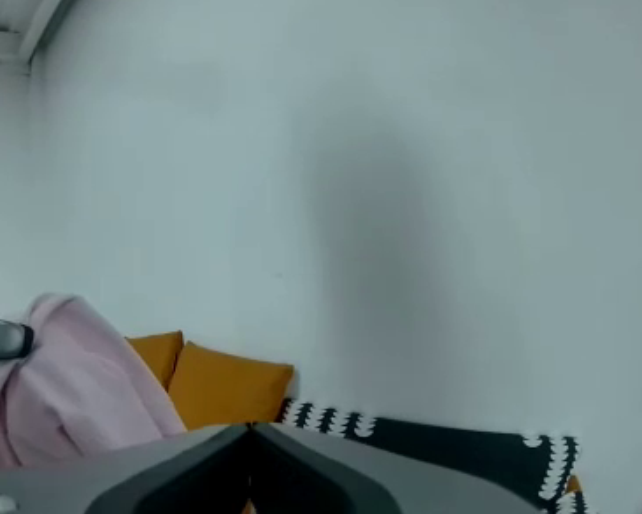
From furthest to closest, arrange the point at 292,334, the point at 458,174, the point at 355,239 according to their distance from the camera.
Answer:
the point at 292,334, the point at 355,239, the point at 458,174

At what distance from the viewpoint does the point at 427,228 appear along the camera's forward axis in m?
0.610

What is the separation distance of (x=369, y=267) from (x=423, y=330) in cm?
20.5

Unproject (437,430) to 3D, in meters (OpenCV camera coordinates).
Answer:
(0.340, 0.453, 0.627)

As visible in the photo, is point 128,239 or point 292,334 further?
point 128,239

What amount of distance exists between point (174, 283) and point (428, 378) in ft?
2.980

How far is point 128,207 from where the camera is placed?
947 millimetres

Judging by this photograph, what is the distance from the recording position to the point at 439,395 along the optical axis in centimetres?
63.6

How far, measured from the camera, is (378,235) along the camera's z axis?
0.652 meters

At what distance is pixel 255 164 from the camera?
0.737 metres

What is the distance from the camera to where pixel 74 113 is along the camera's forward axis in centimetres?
104.8

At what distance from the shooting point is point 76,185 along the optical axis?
3.579ft

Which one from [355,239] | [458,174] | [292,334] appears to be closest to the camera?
[458,174]

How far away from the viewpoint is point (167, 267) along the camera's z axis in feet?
2.973

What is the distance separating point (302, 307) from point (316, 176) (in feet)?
1.179

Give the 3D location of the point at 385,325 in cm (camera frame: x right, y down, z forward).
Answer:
(16.7, 17.1, 67.3)

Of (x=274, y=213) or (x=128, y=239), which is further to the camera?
(x=128, y=239)

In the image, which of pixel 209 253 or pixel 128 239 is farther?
pixel 128 239

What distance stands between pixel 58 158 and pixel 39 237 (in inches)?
25.42

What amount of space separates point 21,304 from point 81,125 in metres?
1.318

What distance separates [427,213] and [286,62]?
53.2 centimetres

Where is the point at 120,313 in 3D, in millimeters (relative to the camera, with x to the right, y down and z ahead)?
(-999, 262, 1061)

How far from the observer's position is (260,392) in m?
0.722
